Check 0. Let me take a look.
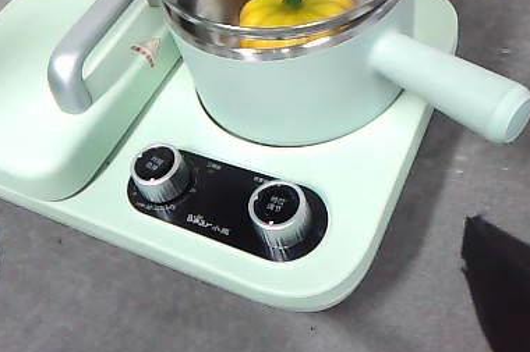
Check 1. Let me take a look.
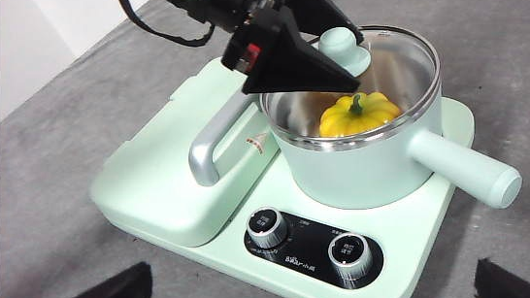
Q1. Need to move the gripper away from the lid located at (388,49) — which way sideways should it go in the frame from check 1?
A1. Left

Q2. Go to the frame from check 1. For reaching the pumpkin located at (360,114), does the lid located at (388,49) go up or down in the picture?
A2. Down

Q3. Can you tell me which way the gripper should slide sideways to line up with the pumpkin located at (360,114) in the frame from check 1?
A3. Right

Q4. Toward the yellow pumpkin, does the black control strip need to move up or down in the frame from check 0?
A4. Up

